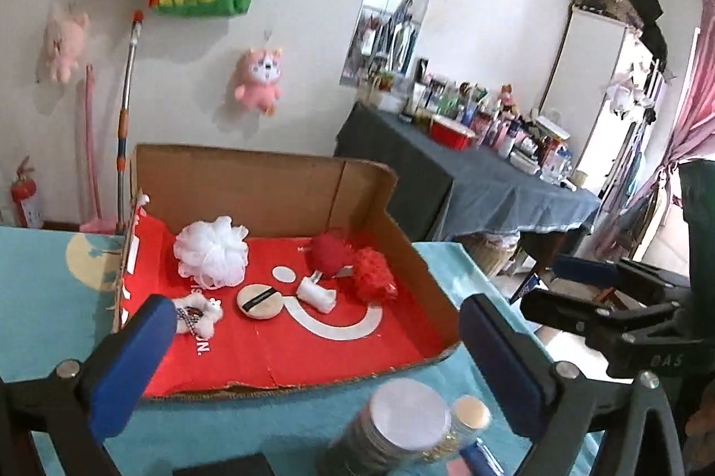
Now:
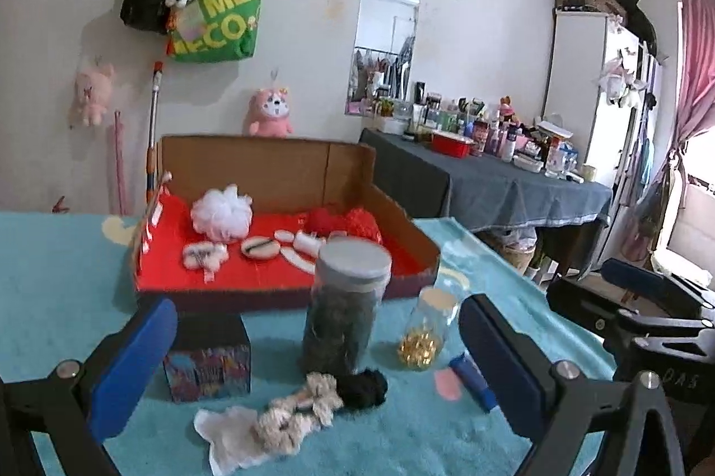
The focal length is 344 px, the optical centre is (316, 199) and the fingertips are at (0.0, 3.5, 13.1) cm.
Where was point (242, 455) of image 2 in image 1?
out of view
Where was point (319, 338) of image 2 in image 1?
[351, 471]
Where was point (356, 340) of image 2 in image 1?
[389, 472]
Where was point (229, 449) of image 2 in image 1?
out of view
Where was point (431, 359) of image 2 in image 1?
[447, 454]
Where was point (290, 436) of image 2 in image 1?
out of view
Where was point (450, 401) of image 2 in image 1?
out of view
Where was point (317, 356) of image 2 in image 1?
out of view
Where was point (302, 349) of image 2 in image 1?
[319, 455]
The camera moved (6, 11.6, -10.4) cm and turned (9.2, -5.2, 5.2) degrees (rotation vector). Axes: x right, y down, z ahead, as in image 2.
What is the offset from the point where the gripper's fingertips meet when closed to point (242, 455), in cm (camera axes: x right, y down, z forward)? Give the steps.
Match in image 1: out of view, so can't triangulate
Depth by eye: about 19.1 cm
Right of the camera: about -5.2 cm
Down from the camera: about 18.2 cm
From the fingertips = (right, down, depth) - fingertips = (-5.2, 18.2, 19.1) - (0.0, 3.5, 13.1) = (-5.2, 14.7, 6.0) cm
Is that point where the fingertips would close? no
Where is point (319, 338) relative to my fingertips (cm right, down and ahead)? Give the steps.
Match in image 1: (351, 471)
Lens distortion: too large to triangulate
Depth by eye: about 26.1 cm
Right of the camera: about 0.3 cm
Down from the camera: about 11.2 cm
From the fingertips = (right, down, depth) - fingertips = (0.3, 11.2, 26.1) - (0.0, 3.5, 13.1) = (0.3, 7.7, 13.0) cm
Is that point where the fingertips would close? no
